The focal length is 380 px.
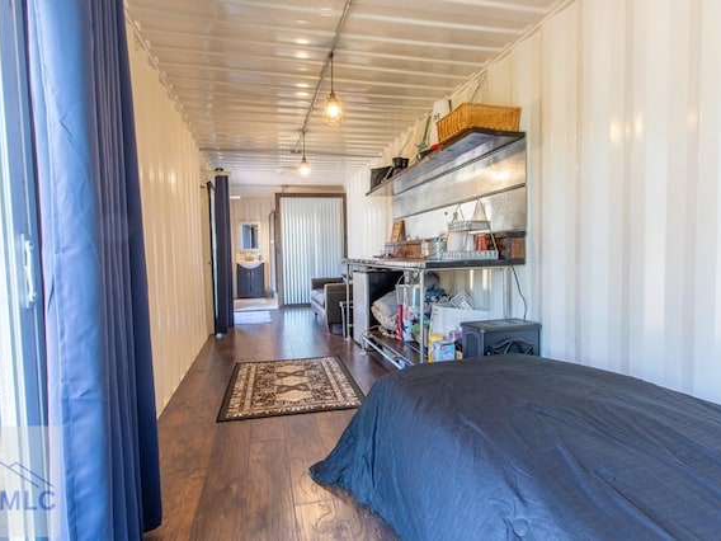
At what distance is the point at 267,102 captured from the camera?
11.9 ft

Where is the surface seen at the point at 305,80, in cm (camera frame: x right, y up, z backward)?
(-47, 161, -320)

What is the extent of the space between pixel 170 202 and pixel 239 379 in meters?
1.67

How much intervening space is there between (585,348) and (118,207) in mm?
2407

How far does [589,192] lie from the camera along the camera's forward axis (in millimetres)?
2135

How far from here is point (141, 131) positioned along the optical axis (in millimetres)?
2429

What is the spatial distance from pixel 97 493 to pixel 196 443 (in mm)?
1367

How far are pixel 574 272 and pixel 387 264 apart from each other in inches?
57.6

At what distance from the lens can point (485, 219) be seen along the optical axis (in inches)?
119

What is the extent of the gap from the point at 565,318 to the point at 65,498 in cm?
247

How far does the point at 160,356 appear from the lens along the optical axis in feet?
9.04

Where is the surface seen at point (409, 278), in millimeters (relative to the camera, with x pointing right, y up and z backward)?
(451, -76, -3547)

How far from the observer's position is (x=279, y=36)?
99.8 inches

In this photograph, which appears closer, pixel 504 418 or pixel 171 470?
pixel 504 418

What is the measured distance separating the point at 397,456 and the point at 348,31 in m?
2.54

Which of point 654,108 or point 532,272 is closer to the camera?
point 654,108

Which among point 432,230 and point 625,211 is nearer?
point 625,211

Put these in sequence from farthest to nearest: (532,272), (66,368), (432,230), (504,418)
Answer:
1. (432,230)
2. (532,272)
3. (504,418)
4. (66,368)

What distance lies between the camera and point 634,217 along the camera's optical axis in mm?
1889

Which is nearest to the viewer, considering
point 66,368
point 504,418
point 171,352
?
point 66,368

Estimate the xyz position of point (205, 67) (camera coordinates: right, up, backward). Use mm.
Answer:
(-1205, 1565, -2903)

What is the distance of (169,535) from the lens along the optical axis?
154 centimetres

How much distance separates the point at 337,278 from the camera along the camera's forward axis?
23.8 feet
